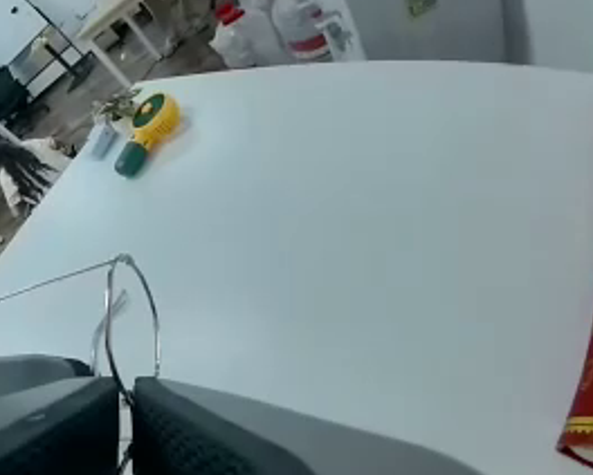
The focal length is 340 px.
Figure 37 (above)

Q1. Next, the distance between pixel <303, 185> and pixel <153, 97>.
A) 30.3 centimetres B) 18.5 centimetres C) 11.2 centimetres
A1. A

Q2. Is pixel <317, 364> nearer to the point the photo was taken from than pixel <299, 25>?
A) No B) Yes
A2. B

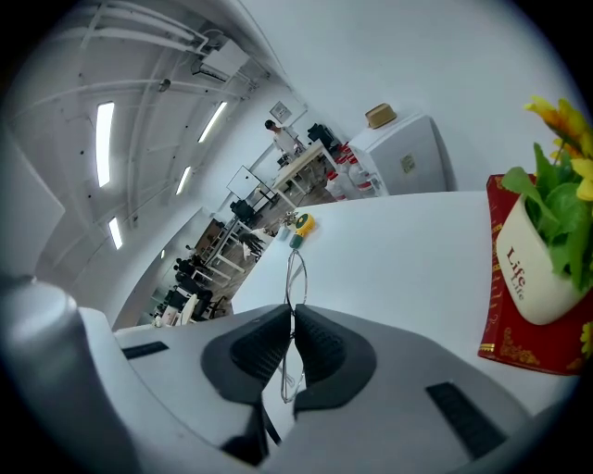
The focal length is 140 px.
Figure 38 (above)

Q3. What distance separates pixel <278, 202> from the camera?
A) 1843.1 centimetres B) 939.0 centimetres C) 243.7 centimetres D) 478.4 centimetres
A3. D

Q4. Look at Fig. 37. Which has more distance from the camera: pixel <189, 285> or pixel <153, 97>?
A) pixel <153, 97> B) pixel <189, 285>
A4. A

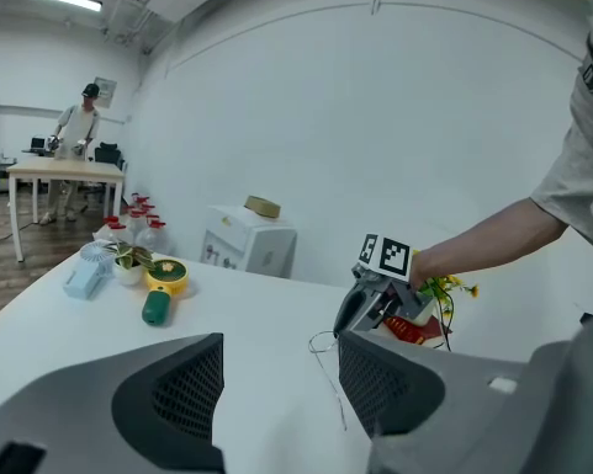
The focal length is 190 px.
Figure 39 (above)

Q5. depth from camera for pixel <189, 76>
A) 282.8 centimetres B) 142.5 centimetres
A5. B

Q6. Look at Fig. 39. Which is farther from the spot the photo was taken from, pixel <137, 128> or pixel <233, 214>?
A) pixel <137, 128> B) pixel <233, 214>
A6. A

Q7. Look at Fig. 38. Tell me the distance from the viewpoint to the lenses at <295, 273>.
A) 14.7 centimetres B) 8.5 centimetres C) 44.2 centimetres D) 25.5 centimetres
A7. C

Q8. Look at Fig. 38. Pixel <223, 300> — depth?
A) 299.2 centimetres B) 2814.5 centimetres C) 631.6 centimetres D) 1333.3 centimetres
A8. A

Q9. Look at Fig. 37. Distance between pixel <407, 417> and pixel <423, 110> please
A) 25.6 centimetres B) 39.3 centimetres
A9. A

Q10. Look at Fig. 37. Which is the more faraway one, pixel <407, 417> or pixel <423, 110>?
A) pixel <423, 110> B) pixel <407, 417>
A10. A

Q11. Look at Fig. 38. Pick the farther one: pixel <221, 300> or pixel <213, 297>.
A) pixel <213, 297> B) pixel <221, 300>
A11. A

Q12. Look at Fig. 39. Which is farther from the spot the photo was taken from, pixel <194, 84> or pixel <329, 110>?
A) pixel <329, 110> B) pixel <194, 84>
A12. B

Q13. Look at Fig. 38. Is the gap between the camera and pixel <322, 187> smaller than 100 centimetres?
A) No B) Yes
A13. A

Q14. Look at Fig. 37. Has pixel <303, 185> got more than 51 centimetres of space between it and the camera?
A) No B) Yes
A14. A

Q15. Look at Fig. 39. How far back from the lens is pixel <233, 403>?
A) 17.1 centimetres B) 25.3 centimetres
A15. A

